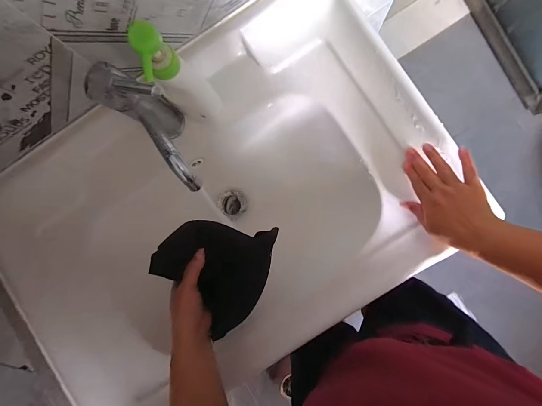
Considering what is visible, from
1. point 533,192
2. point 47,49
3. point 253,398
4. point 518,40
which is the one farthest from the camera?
point 533,192

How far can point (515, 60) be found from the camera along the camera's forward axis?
1.189 metres

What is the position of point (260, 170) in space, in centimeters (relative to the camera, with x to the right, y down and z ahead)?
(-2.1, -6.3, 57.2)

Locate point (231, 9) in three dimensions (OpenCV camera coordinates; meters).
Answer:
(-0.058, -0.287, 0.444)

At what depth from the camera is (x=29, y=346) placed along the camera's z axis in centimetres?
46.8

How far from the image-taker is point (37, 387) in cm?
43.3

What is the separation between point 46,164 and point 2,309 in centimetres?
23.3

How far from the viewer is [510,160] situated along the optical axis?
1308mm

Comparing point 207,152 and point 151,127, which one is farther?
point 207,152

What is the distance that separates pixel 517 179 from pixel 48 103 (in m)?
1.658

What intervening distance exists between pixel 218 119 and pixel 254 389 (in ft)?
1.420

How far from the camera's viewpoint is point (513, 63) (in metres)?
1.199

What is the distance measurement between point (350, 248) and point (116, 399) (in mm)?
474

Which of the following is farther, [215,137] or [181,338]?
[215,137]

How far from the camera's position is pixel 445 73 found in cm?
125.6

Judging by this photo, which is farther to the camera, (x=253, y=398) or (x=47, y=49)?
(x=253, y=398)

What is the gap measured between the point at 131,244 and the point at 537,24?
4.809 ft

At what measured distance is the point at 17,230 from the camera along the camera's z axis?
51.5 centimetres

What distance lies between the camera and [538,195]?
1303mm

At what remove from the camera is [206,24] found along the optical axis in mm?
443

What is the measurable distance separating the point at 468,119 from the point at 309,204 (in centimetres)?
112.7

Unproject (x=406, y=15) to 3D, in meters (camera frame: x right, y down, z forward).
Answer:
(0.593, -0.825, 1.318)

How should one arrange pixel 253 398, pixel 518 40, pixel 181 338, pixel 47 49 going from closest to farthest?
pixel 47 49, pixel 181 338, pixel 253 398, pixel 518 40
